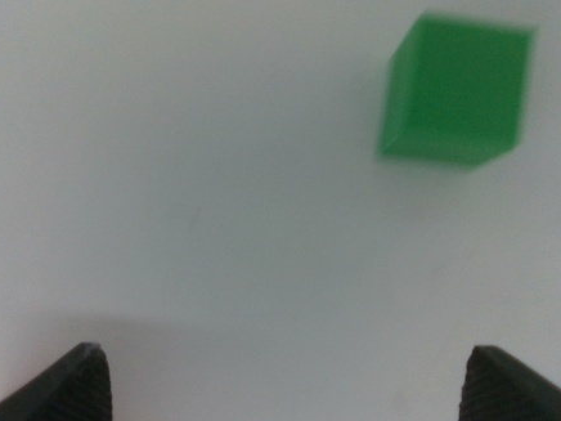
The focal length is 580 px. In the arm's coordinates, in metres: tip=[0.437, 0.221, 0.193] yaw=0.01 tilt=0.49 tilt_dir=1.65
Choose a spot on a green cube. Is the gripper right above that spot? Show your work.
Green cube: at (458, 90)
Going straight down, the gripper lands at: (279, 339)
Gap right in the image ≈ 0.075 m
Gap up in the image ≈ 0.107 m
Image right, in the arm's axes = (cos(yaw), sin(yaw)) = (cos(0.01), sin(0.01)) = (1.000, 0.010)
Image up, in the arm's axes = (-sin(yaw), cos(yaw)) = (-0.010, 1.000)
Move = gap right × image right + gap up × image up = 0.075 × (1.000, 0.010) + 0.107 × (-0.010, 1.000) = (0.074, 0.108) m
New position = tip + move = (0.437, 0.221) + (0.074, 0.108) = (0.511, 0.329) m
Length of the move = √(0.074² + 0.108²) = 0.131 m
Lined up (within 0.02 m)? 0.131 ≥ 0.02, so no
